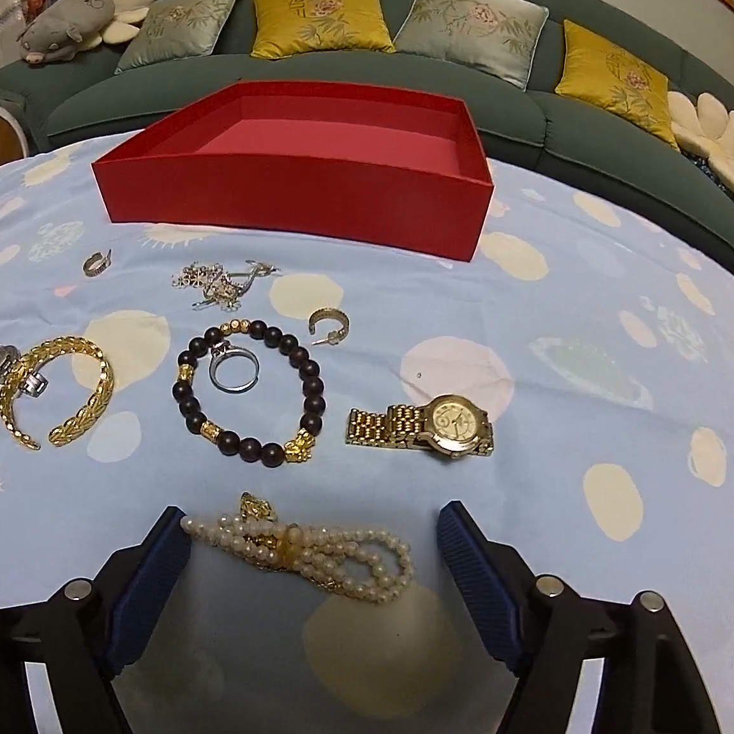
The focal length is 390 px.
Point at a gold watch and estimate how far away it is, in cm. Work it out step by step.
Pixel: (450, 426)
Opposite edges: (347, 426), (491, 426)
Apparent size = 491 − 347 = 144 px
Physical size ≈ 5.1 cm
Depth = focal length × physical size ÷ apparent size = 390 × 5.1 ÷ 144 = 13.8 cm
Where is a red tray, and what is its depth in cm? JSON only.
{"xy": [372, 164], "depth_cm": 16.3}
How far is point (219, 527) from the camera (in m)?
0.117
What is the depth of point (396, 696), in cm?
8.9
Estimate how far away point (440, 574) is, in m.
0.110
